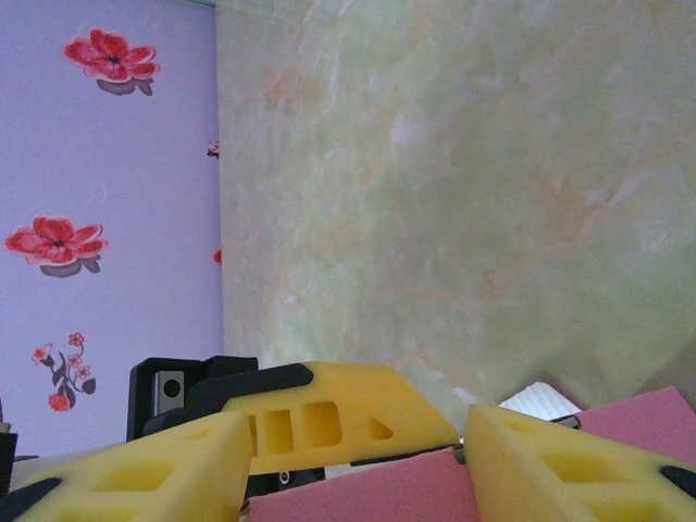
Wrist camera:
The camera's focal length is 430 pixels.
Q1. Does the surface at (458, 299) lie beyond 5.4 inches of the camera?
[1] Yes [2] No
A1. 1

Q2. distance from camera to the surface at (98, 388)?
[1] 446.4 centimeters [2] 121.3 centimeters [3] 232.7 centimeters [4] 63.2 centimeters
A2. 4

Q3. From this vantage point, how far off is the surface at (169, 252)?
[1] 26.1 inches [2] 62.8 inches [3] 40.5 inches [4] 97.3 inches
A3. 1

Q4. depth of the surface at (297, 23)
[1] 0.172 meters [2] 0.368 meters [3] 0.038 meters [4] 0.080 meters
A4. 2

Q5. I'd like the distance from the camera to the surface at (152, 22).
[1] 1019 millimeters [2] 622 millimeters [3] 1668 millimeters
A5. 2

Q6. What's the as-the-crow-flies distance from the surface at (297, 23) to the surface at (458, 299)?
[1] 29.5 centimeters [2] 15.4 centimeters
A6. 1

